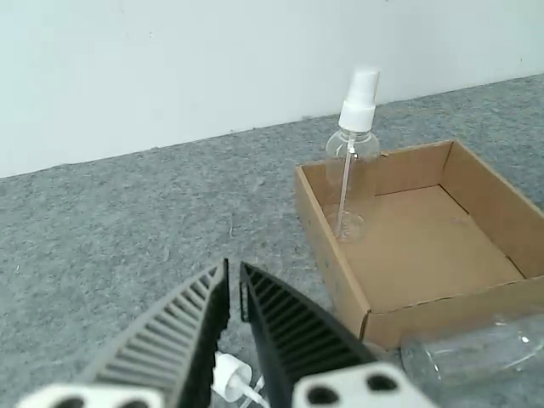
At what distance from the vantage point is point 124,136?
44.4cm

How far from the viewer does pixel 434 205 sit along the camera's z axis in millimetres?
338

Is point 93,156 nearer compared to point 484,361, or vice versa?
point 484,361

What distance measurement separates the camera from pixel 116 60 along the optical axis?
39.5cm

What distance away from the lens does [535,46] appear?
1.702 ft

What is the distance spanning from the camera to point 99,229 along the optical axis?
1.089 ft

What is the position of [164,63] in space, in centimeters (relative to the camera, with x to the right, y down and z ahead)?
(-11.4, -15.5, 41.0)

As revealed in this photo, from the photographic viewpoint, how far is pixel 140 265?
29.7 cm

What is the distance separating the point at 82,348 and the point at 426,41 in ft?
1.601

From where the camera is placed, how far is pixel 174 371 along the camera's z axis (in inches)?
3.21

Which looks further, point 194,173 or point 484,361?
point 194,173

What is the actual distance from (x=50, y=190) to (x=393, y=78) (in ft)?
1.382

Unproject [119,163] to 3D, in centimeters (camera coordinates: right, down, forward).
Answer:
(-16.1, -4.8, 40.7)

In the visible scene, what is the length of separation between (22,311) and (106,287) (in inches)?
2.33

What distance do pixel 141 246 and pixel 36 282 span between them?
3.14 inches

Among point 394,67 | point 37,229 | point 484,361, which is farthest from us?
point 394,67

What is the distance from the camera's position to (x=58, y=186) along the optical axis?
38.4 cm

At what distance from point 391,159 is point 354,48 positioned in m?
0.193

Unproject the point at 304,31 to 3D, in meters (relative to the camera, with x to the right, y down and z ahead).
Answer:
(0.037, -0.198, 0.430)

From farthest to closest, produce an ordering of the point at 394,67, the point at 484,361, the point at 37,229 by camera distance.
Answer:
the point at 394,67 → the point at 37,229 → the point at 484,361

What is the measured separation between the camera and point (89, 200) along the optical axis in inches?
14.32

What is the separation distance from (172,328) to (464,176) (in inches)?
11.77
